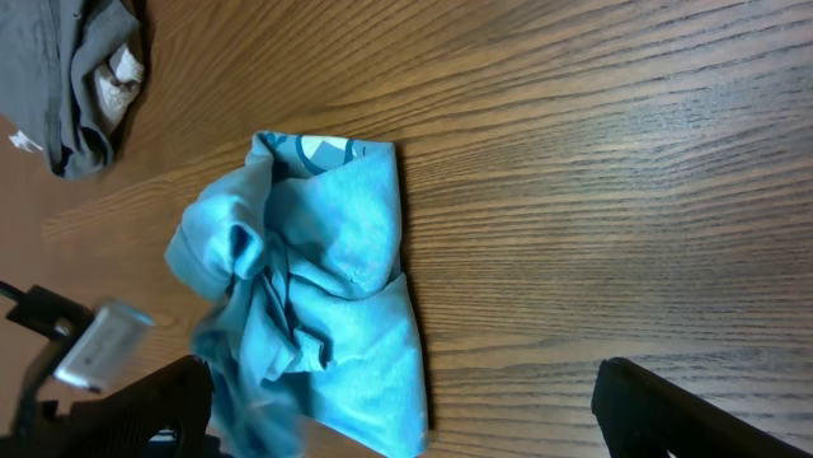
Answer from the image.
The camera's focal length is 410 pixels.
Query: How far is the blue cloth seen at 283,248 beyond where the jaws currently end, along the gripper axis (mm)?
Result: 182
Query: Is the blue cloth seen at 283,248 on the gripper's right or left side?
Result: left
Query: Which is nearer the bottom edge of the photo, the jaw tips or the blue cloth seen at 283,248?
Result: the jaw tips
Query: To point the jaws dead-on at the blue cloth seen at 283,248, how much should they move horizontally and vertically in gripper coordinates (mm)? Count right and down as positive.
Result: -84, 61
